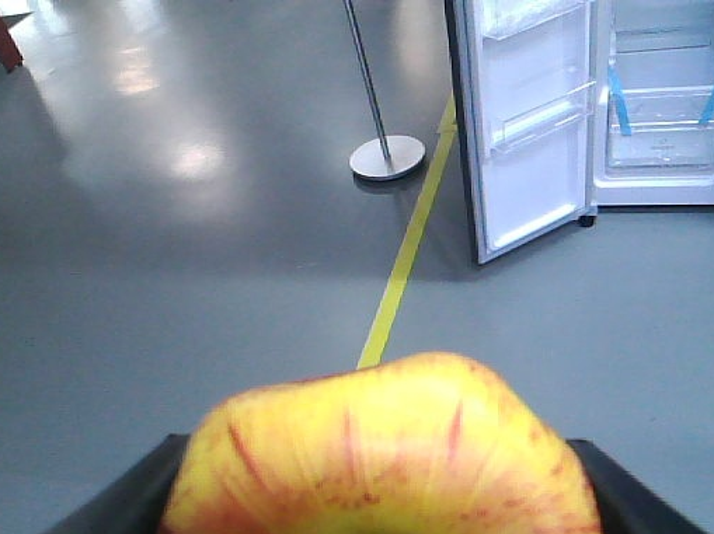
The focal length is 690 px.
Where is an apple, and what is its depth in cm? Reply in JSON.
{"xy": [379, 519], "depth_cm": 9.1}
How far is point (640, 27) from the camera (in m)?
2.099
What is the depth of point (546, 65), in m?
1.615
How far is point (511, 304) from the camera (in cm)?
183.2
